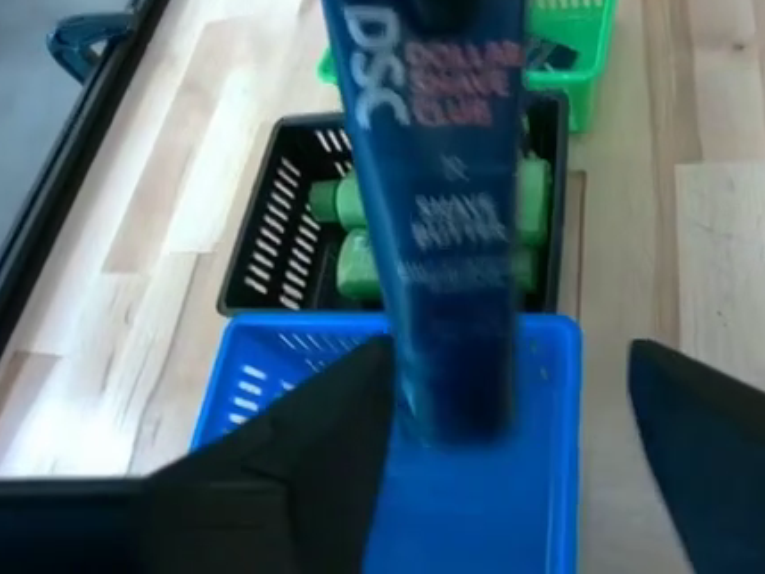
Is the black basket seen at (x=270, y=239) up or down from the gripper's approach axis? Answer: In the end effector's frame, pointing straight at the black basket seen at (x=270, y=239) requires the gripper to move down.
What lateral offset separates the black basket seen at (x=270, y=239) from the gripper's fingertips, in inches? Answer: I'd say 4.2 in left.
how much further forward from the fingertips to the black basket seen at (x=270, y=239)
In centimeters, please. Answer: The black basket seen at (x=270, y=239) is 17.8 cm ahead.
